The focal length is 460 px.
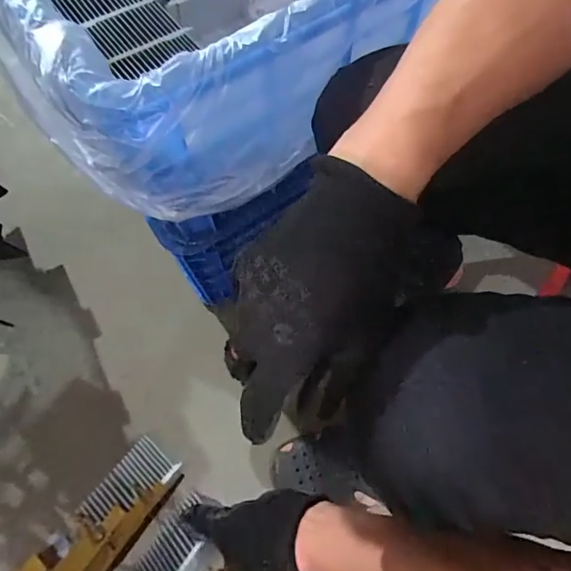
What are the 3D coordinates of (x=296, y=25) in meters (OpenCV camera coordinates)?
(0.008, -0.170, 0.269)

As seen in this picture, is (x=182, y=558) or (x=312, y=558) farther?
(x=182, y=558)

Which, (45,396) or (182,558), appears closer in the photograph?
(182,558)

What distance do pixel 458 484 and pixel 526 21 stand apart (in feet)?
0.809

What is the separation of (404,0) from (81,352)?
0.652m

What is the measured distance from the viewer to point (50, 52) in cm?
25.4

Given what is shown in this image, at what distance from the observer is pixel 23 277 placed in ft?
2.492

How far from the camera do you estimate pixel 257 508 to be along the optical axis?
50.3 centimetres

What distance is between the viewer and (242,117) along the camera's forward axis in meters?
0.322

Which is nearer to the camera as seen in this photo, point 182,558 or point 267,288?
point 267,288

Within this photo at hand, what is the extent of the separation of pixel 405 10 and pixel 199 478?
25.08 inches

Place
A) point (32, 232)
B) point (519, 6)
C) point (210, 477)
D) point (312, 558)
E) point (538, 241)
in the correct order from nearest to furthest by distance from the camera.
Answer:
point (519, 6) → point (538, 241) → point (312, 558) → point (210, 477) → point (32, 232)

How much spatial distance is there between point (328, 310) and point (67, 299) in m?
0.615

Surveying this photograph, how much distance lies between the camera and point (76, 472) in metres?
0.701

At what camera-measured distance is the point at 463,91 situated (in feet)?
0.733

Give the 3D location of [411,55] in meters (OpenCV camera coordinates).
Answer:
(0.075, -0.136, 0.243)

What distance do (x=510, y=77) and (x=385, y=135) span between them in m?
0.091

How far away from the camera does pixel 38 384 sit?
0.712 meters

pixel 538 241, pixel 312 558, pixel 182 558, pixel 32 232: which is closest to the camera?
pixel 538 241

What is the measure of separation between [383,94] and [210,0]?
1.086 ft

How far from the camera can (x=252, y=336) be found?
242mm

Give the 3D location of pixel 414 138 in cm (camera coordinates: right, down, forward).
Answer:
(6.6, -7.5, 21.6)

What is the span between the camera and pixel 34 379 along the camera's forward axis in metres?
0.712
